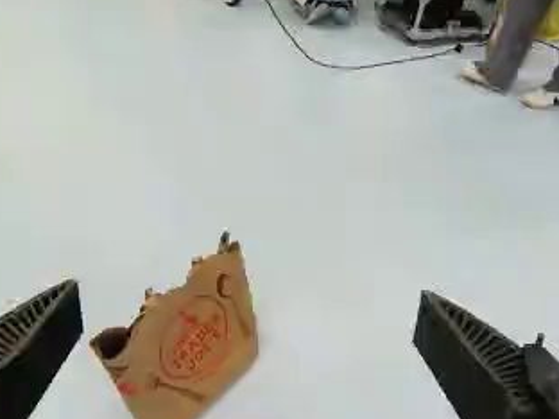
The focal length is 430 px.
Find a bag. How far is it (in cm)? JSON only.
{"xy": [189, 344], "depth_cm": 86.5}
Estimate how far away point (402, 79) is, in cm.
222.8
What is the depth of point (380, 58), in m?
2.43
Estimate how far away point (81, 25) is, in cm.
269.1
